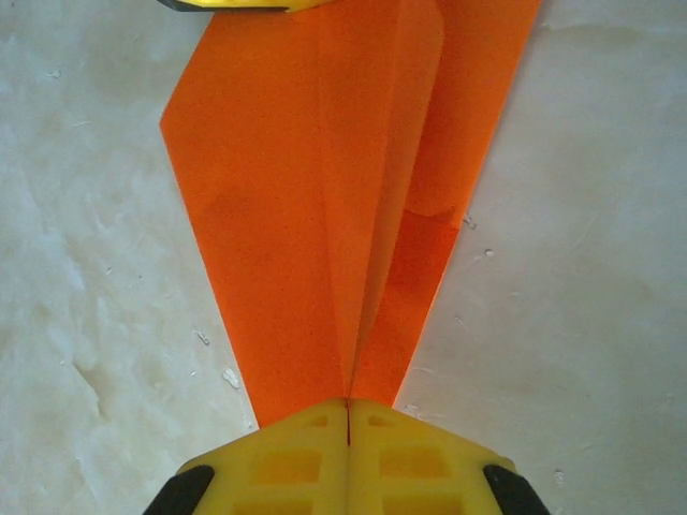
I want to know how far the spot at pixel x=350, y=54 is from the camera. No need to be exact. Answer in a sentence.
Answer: The distance from the camera to the spot at pixel x=350, y=54 is 12 cm.
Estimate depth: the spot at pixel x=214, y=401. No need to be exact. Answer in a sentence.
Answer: Measured from the camera, the spot at pixel x=214, y=401 is 13 cm away.
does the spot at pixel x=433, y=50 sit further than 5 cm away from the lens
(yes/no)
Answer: Yes.
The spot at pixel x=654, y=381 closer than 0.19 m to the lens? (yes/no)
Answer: Yes.
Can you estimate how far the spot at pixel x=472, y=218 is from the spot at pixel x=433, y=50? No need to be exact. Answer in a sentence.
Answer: The direct distance between the spot at pixel x=433, y=50 and the spot at pixel x=472, y=218 works out to 4 cm.
